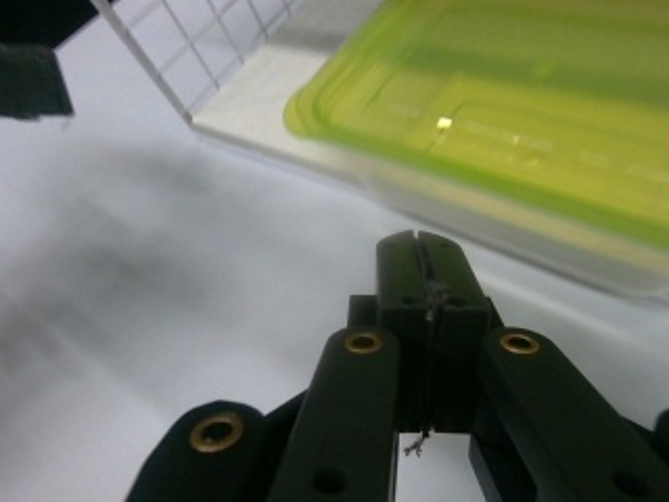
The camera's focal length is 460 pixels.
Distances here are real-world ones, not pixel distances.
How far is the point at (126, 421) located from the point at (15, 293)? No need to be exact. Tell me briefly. Straight line: 117 millimeters.
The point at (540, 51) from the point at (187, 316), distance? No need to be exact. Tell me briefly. About 212 millimeters, straight-line.
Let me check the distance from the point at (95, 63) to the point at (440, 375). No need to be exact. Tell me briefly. About 406 millimeters, straight-line.
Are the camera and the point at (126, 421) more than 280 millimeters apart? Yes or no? No.
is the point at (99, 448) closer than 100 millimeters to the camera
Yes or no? No.
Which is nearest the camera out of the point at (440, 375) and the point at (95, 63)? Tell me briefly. The point at (440, 375) is closest.
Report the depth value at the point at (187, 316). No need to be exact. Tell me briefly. Looks like 213 millimeters.
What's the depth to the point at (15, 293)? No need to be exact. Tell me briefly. I'd estimate 257 millimeters.
